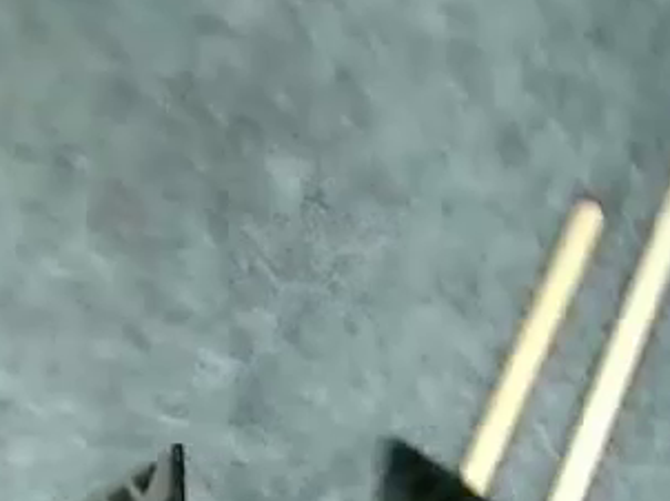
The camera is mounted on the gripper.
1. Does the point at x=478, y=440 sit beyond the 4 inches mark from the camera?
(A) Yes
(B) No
A
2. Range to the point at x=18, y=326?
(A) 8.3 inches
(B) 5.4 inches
A
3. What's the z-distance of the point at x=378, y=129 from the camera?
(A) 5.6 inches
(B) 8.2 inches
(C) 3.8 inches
B
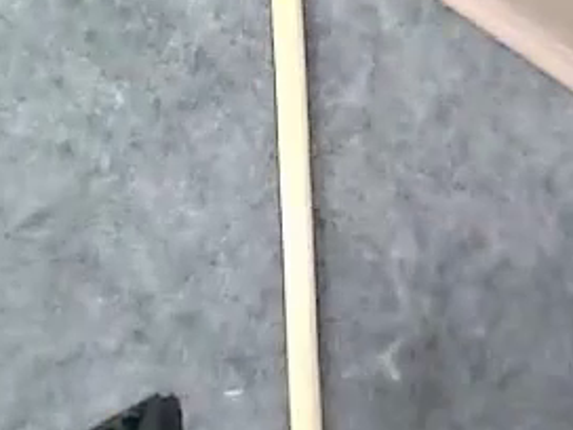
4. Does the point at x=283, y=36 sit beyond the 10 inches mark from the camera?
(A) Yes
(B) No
B
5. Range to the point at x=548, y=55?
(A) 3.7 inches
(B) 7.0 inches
B
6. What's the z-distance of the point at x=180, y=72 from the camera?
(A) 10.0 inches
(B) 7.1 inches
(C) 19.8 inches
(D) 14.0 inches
B
